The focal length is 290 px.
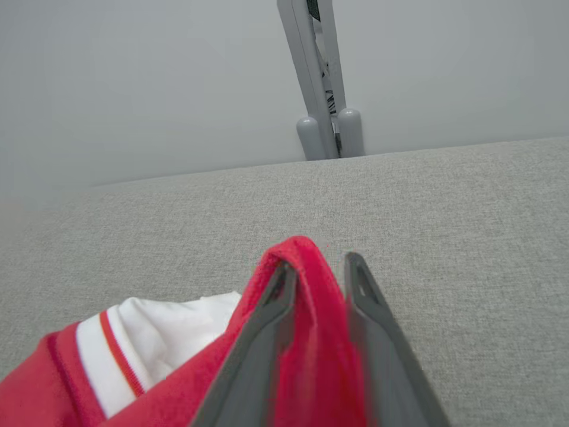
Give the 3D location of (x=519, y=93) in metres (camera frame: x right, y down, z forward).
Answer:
(0.298, -0.155, 0.348)

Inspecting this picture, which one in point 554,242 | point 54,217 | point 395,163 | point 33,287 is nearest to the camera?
point 554,242

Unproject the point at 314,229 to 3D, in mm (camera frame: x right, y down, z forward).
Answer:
(19, 10, 187)

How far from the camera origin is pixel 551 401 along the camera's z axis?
9.4cm

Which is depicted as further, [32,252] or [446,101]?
[446,101]

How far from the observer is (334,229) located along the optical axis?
7.12 inches

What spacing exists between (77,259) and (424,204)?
259 millimetres

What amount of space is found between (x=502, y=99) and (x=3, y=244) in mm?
582

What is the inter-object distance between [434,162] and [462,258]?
8.2 cm

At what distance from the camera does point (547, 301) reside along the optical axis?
0.382 ft

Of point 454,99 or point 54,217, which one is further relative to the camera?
point 454,99

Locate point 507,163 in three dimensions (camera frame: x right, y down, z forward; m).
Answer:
(0.144, -0.033, 0.177)

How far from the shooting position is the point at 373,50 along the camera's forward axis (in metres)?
0.355

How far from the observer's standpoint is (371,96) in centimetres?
39.9

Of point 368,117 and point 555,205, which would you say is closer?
point 555,205

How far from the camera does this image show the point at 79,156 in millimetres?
538

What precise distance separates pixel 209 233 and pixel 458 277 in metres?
0.160

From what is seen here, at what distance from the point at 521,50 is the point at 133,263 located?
1.478 ft

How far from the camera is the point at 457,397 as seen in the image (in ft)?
0.345

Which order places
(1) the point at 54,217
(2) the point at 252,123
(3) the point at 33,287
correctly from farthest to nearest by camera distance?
1. (2) the point at 252,123
2. (1) the point at 54,217
3. (3) the point at 33,287

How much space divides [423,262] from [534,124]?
0.382 m

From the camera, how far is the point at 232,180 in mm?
251

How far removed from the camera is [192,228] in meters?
0.223
